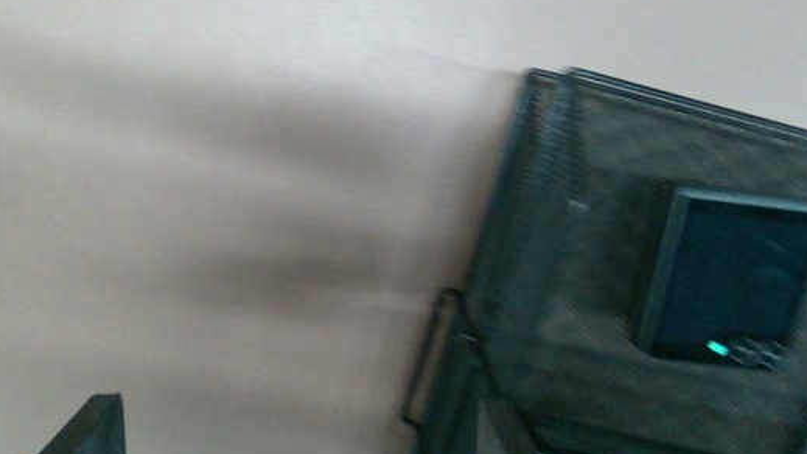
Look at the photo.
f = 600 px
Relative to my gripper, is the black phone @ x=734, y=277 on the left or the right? Right
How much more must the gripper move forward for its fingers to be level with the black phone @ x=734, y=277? 11.0 centimetres
